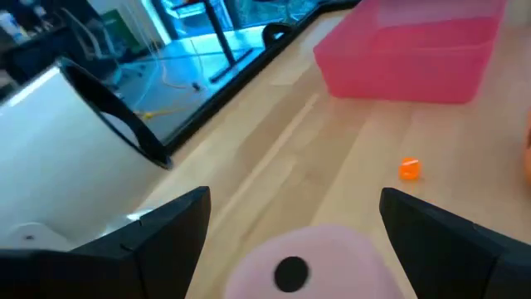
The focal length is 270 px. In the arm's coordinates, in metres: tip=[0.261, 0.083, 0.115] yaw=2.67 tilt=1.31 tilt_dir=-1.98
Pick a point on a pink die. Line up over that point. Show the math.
Pink die: at (304, 262)
Where the gripper would land: (304, 245)
Offset right in the image ≈ -0.001 m
Offset up in the image ≈ -0.009 m
Image right, in the arm's axes = (cos(yaw), sin(yaw)) = (cos(2.67), sin(2.67)) = (-0.891, 0.454)
Image up, in the arm's axes = (-sin(yaw), cos(yaw)) = (-0.454, -0.891)
Move = offset right · image right + offset up · image up = -0.001 · (-0.891, 0.454) + (-0.009) · (-0.454, -0.891) = (0.005, 0.008) m
New position = tip + move = (0.261, 0.083) + (0.005, 0.008) = (0.266, 0.091) m
Length of the move = √(0.005² + 0.008²) = 0.009 m
Lined up already (within 0.02 m)? 0.009 < 0.02, so yes
